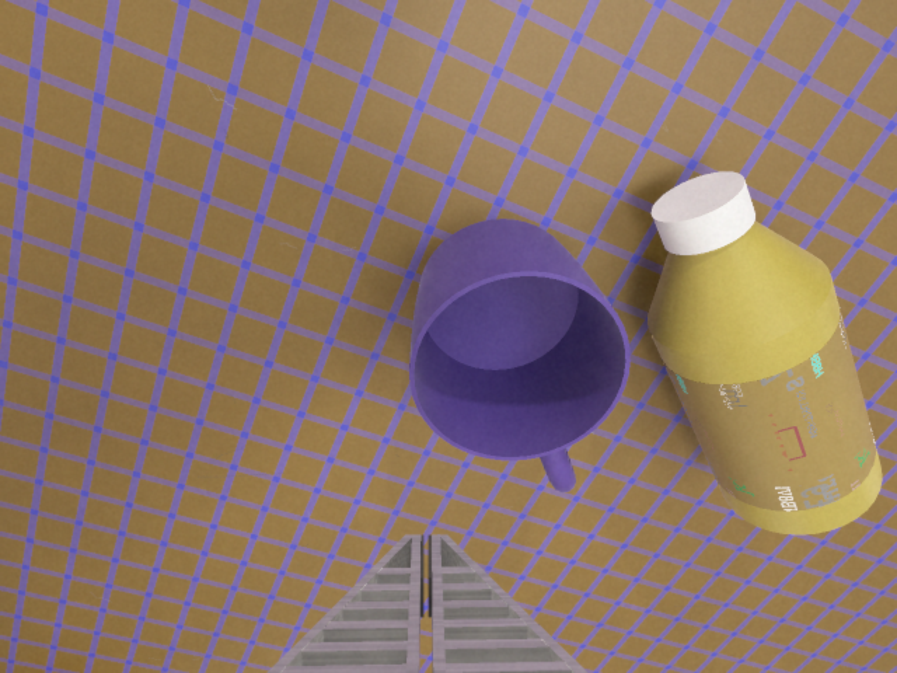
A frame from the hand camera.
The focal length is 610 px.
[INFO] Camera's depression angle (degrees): 61
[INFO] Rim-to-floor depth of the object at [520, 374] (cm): 5.4
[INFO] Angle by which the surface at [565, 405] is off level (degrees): 88
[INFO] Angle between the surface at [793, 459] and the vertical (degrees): 78
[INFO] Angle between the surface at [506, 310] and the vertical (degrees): 90
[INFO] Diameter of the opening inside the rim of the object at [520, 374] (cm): 6.9
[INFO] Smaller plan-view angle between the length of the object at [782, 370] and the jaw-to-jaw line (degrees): 60
